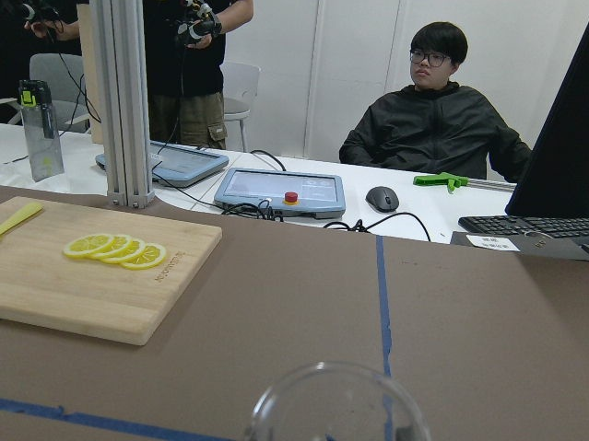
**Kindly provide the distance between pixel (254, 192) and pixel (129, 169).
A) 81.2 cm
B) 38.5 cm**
B) 38.5 cm

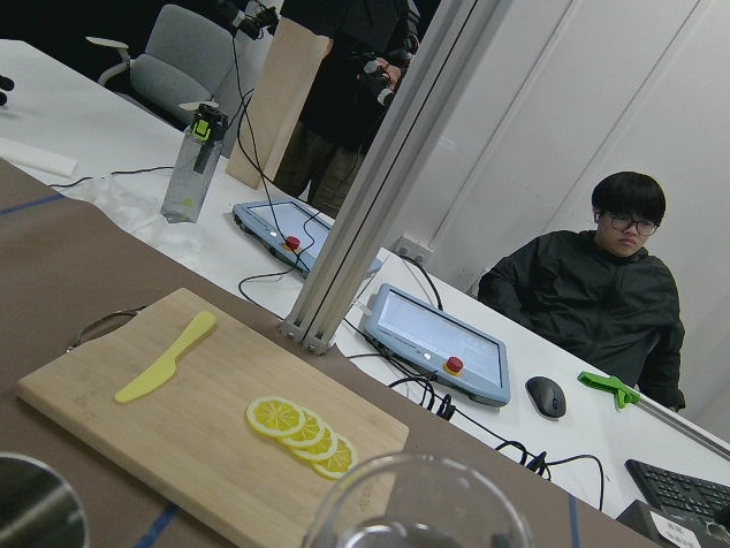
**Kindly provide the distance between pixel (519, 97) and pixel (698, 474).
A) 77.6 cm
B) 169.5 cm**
B) 169.5 cm

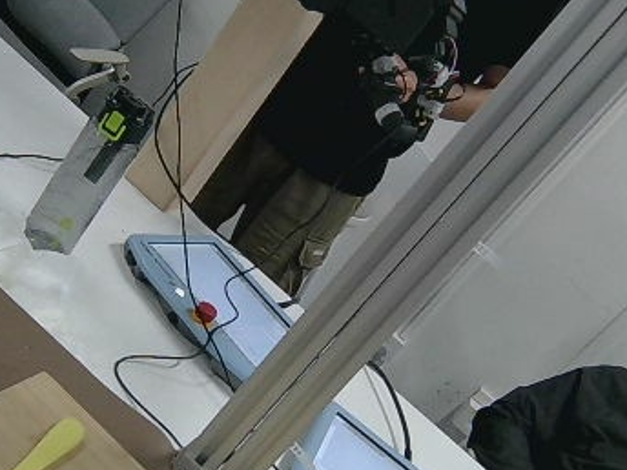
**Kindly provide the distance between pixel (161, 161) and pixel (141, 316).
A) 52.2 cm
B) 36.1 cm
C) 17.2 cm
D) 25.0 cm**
B) 36.1 cm

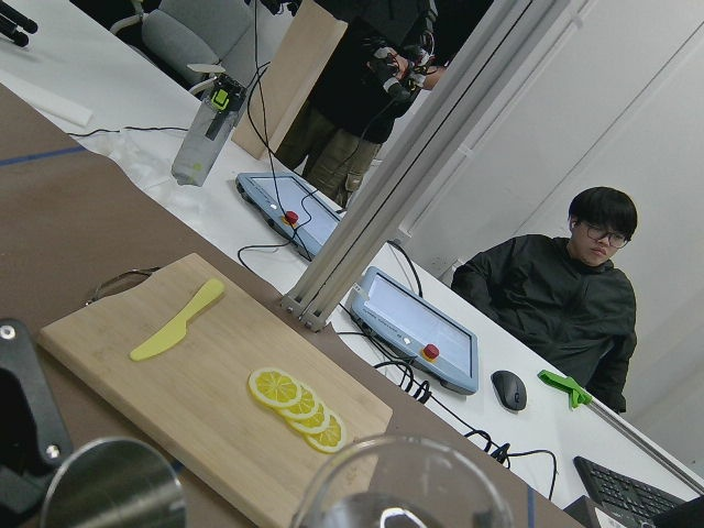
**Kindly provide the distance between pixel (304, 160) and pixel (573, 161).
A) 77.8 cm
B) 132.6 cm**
B) 132.6 cm

